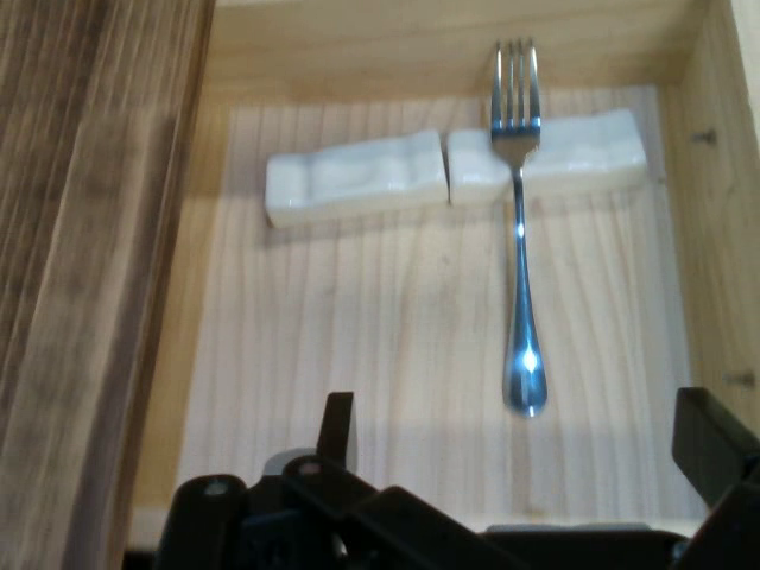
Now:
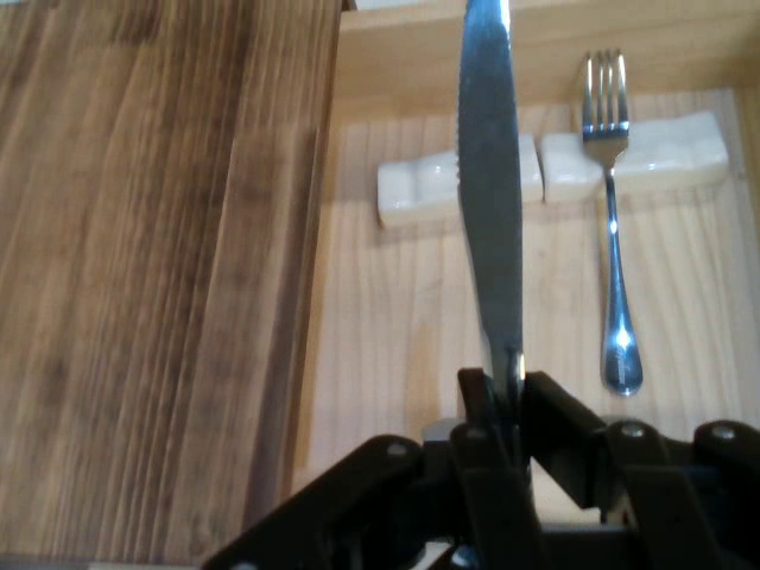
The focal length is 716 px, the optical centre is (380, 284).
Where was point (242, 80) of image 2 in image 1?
[99, 53]
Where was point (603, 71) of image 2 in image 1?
[514, 63]
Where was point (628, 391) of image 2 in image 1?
[532, 411]
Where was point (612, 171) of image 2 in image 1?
[520, 172]
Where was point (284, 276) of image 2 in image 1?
[128, 283]
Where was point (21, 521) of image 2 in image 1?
out of view
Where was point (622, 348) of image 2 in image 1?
[527, 366]
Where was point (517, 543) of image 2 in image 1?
on the gripper
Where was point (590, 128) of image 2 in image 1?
[499, 125]
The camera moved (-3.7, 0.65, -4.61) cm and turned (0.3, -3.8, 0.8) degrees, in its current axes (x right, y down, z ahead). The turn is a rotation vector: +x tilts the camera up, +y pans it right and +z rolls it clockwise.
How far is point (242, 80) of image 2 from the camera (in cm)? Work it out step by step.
In image 1: (99, 53)
Lens distortion: small
Without the rotation = (99, 53) rotated by (-0.3, 3.8, -0.8) degrees = (150, 66)
Disparity in x = 150 - 242 = -92 px
Pixels from centre = 150 - 380 = -230 px
Depth = (focal length × move right - pixels from centre × move ahead) / disparity = (716 × (-3.7) - (-230) × (-4.61)) / (-92) = (-2649.2 - 1060.3) / (-92) = -3709.5 / (-92) = 40.3 cm
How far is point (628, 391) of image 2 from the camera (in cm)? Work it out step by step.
In image 1: (532, 411)
Lens distortion: small
Without the rotation = (532, 411) rotated by (-0.3, 3.8, -0.8) degrees = (584, 415)
Disparity in x = 584 - 628 = -44 px
Pixels from centre = 584 - 380 = 204 px
Depth = (focal length × move right - pixels from centre × move ahead) / disparity = (716 × (-3.7) - 204 × (-4.61)) / (-44) = (-2649.2 - (-940.44)) / (-44) = -1708.76 / (-44) = 38.8 cm
